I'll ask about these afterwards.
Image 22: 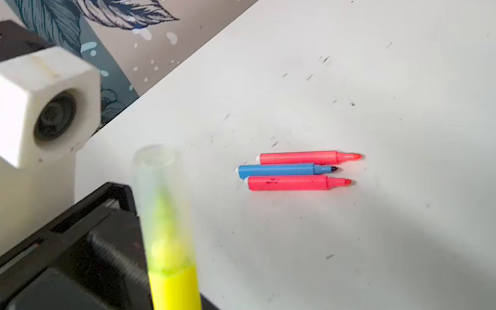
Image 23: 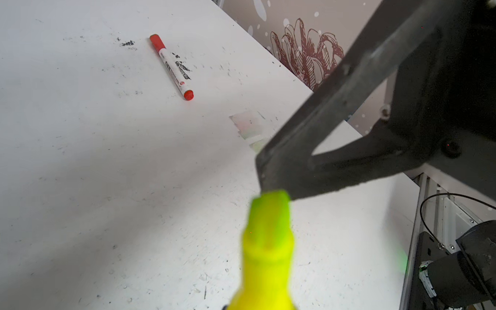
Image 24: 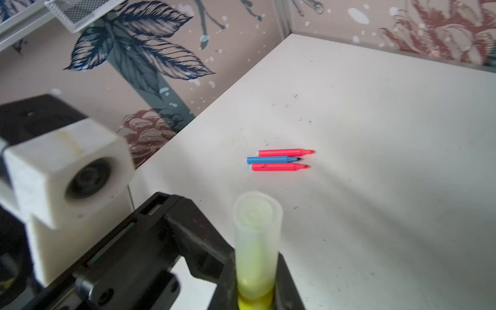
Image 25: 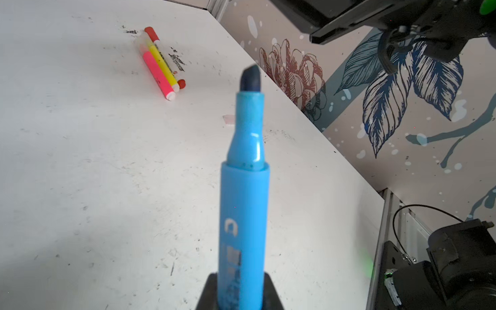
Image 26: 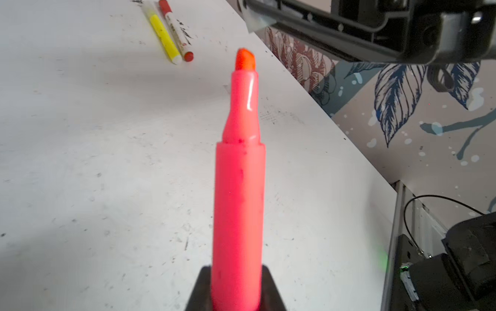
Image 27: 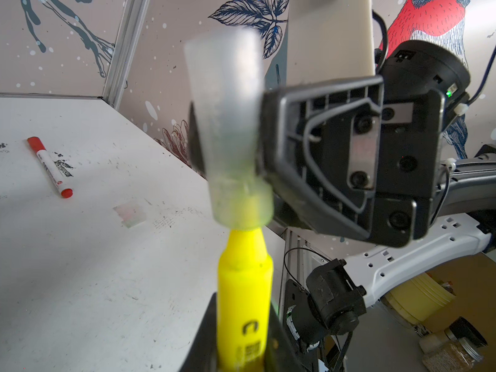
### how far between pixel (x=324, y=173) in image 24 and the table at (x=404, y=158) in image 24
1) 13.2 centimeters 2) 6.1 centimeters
1)

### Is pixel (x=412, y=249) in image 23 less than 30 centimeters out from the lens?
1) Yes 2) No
2)

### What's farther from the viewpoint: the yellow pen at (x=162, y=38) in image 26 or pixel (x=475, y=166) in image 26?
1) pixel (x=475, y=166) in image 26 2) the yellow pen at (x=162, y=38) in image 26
1)

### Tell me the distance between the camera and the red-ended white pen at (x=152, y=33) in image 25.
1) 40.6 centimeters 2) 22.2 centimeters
1)

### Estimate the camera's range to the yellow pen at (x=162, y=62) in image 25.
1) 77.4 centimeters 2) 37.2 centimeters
2)

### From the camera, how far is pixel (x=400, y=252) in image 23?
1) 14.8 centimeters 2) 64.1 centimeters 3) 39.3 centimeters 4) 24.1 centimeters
3)

